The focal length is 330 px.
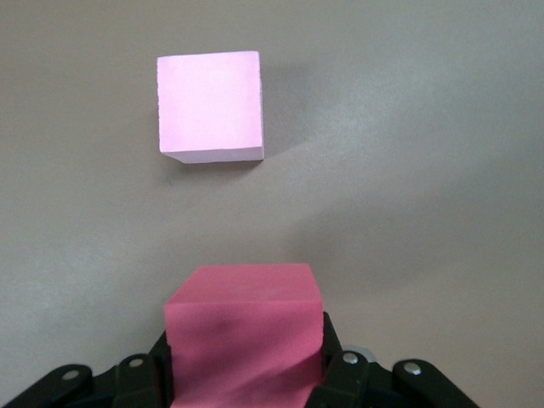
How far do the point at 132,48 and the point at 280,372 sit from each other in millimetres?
260

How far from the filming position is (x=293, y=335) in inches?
4.62

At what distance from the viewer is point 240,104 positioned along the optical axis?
19.9cm

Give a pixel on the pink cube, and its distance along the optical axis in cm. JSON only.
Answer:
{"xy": [210, 104], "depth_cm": 19.9}

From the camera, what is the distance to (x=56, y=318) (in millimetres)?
261

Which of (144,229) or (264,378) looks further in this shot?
(144,229)

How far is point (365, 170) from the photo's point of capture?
0.849ft

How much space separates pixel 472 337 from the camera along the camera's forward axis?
0.852 feet

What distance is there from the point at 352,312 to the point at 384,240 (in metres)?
0.062

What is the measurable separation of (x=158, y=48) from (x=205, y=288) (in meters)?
0.212

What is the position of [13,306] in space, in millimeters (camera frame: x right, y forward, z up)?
(-209, 261, -81)

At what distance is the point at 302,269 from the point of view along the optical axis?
174 millimetres

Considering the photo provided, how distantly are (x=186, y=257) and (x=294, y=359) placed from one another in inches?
6.37

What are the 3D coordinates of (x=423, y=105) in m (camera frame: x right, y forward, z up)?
(0.118, 0.258, 0.079)

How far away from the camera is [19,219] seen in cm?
26.1

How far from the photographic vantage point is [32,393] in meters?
0.096
